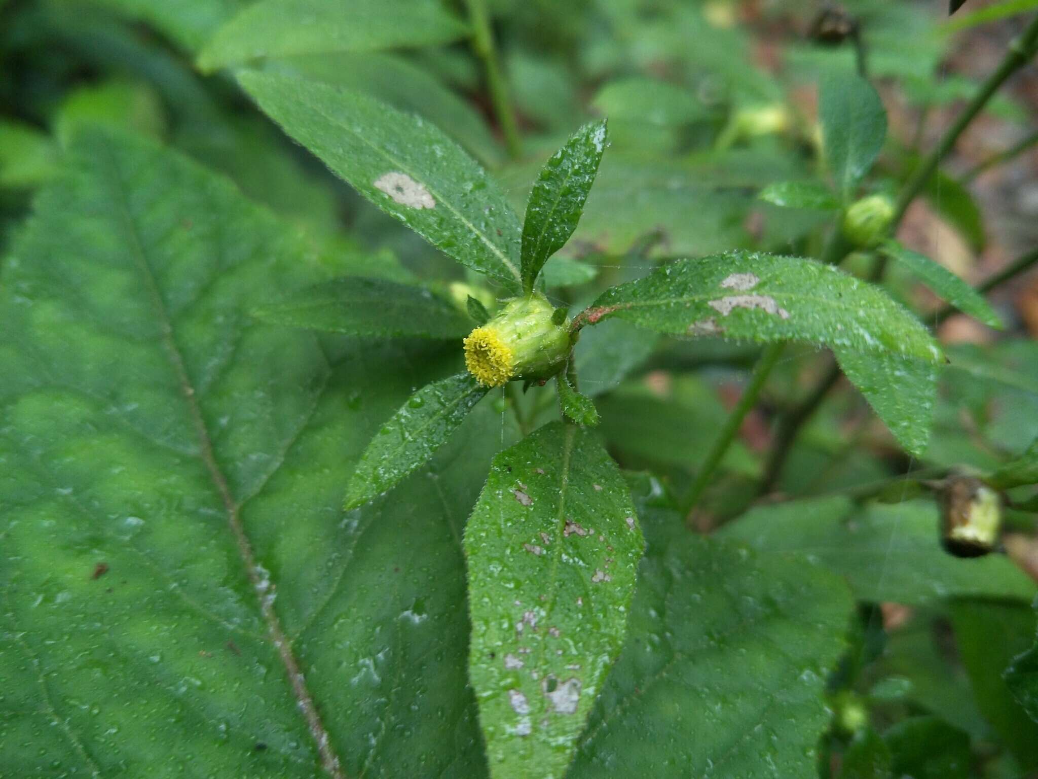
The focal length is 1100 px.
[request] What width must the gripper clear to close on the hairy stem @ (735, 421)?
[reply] 0.2 cm
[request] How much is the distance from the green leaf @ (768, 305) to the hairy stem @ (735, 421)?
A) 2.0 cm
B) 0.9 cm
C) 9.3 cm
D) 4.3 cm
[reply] D) 4.3 cm
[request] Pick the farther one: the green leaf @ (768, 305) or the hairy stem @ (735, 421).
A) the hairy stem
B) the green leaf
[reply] A) the hairy stem
